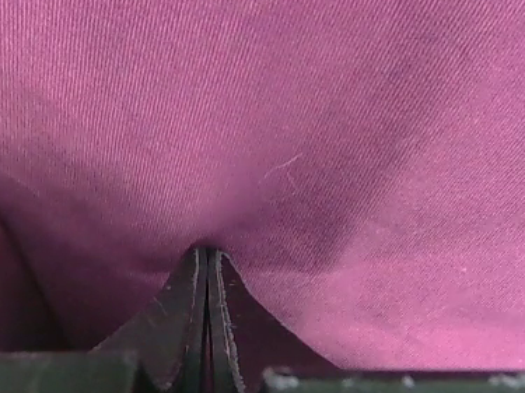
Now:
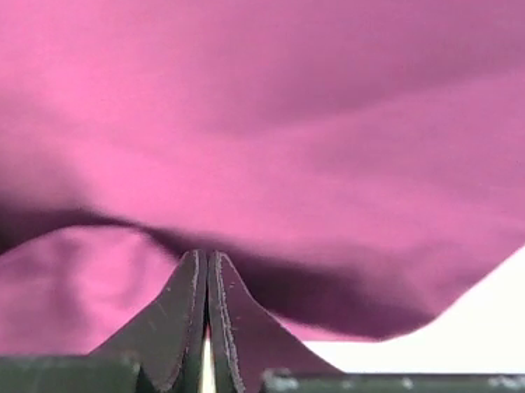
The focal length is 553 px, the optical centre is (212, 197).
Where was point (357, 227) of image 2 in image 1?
out of view
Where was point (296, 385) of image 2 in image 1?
on the gripper
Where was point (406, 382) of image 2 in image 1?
on the gripper
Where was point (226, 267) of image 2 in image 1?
on the gripper
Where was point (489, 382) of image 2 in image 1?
on the gripper
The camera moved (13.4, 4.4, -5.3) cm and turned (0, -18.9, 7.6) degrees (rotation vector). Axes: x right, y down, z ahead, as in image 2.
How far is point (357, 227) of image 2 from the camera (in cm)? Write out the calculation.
Same point in image 1: out of view, so can't triangulate
Depth ≈ 18.5 cm
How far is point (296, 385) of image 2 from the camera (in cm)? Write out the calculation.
Same point in image 1: it moves with the camera, so can't triangulate
Depth ≈ 3.3 cm
